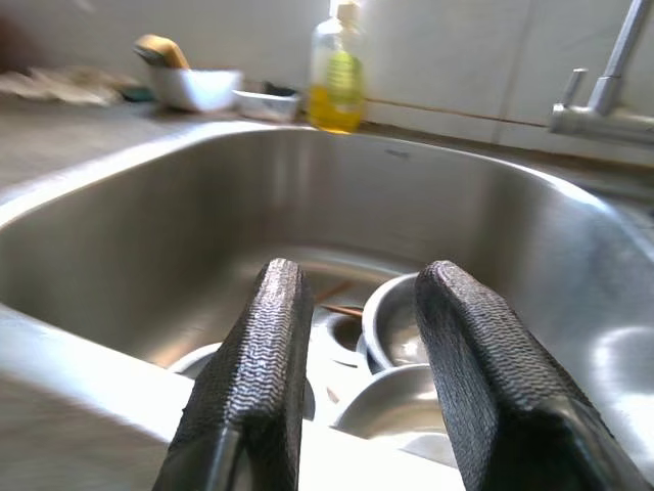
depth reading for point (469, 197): 518 mm
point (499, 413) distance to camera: 60 mm
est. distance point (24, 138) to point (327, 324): 376 mm
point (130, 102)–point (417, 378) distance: 536 mm
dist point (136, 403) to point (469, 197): 459 mm
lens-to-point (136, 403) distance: 145 mm
